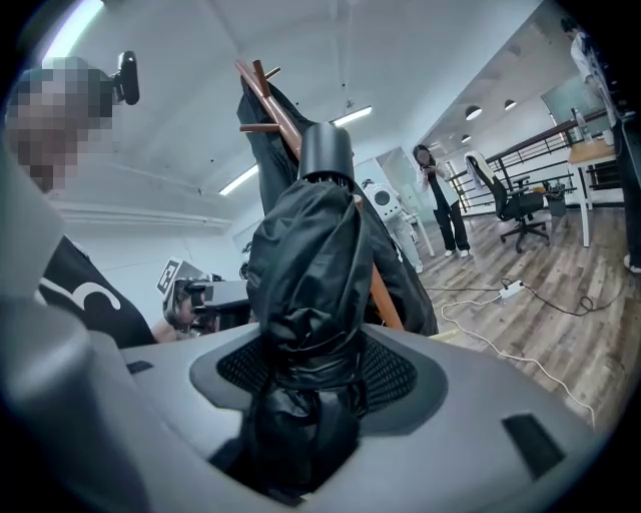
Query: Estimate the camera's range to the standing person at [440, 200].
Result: 1.66 meters
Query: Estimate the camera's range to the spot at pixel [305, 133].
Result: 0.10 meters
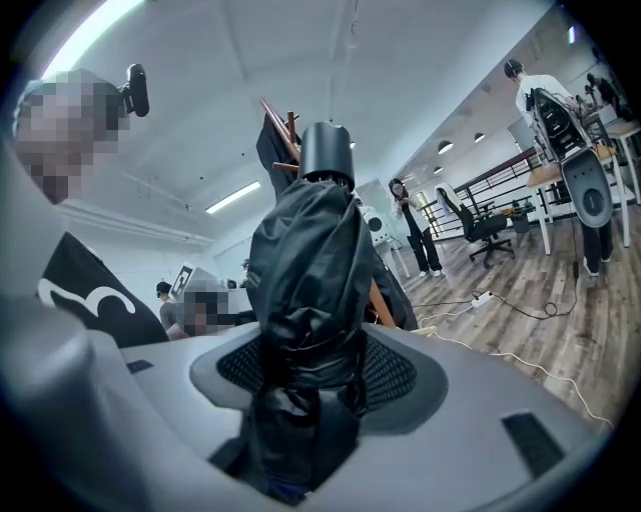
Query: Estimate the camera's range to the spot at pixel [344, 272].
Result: 0.07 meters
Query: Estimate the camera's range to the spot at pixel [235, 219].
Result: 4.07 meters
